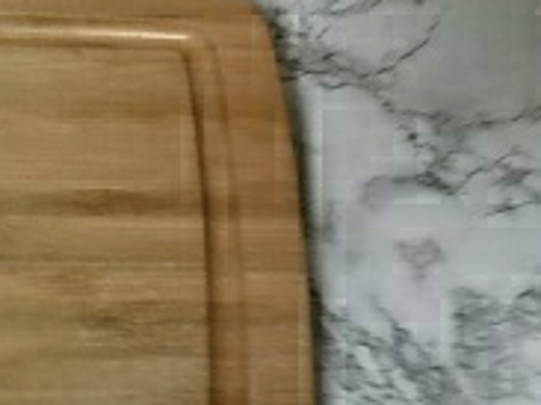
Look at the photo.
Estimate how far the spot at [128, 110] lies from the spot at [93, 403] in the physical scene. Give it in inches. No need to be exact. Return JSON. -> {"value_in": 3}
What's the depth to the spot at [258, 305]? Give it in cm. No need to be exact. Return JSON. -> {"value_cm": 24}
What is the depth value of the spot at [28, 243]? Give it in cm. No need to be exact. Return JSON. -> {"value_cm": 25}
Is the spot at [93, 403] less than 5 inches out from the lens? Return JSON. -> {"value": false}
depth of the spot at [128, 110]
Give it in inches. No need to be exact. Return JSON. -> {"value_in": 10}
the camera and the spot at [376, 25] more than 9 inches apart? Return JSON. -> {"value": true}
